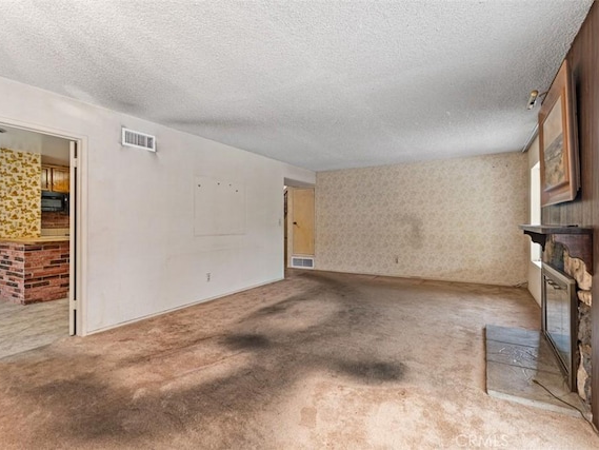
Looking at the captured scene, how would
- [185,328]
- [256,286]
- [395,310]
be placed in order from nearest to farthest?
[185,328] → [395,310] → [256,286]

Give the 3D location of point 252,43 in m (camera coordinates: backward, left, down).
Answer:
(-2.11, 0.33, -1.26)

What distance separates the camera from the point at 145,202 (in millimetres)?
3734

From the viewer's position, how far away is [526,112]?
3.40 meters

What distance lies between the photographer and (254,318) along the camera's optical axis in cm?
365

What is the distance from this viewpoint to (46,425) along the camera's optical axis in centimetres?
177

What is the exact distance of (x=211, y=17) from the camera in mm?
1840

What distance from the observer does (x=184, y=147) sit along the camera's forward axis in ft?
13.9

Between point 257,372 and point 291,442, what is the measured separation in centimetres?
80

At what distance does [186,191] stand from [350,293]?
2.96 metres

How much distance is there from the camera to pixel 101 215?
3300 millimetres

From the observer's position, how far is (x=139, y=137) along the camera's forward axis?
145 inches

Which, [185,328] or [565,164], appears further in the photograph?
[185,328]

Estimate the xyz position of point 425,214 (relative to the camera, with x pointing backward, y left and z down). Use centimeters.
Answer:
(-620, -263, -22)

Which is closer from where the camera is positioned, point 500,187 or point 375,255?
point 500,187

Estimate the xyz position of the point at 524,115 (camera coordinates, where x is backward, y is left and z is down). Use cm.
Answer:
(-350, -267, -130)

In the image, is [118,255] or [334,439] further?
[118,255]

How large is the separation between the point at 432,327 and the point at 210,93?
3.39 metres

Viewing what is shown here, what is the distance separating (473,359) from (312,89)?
280 cm

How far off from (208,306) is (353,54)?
355cm

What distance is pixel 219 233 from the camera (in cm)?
478

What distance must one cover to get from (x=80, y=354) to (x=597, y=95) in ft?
13.8

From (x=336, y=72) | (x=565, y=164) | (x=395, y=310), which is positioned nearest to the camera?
(x=565, y=164)
